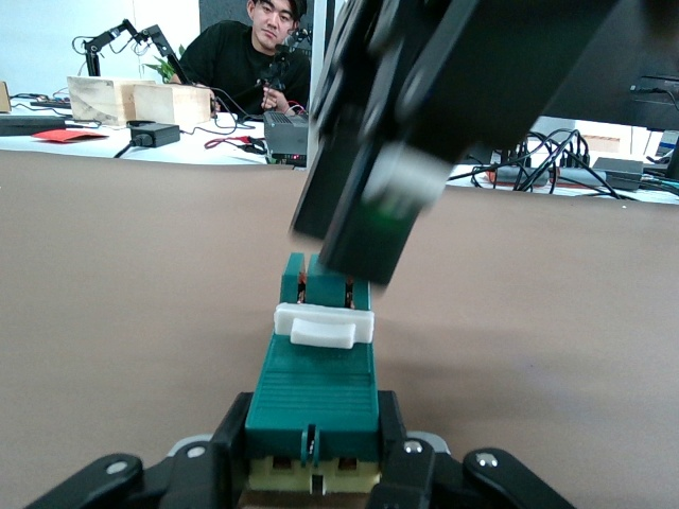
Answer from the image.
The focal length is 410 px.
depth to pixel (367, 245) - 132 mm.
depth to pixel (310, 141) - 565 mm.
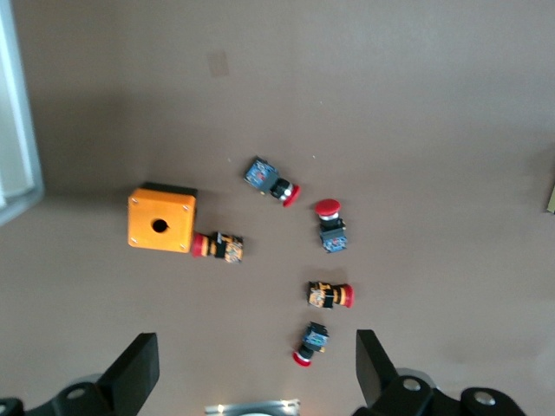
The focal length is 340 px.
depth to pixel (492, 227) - 559 mm.
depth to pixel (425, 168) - 503 mm.
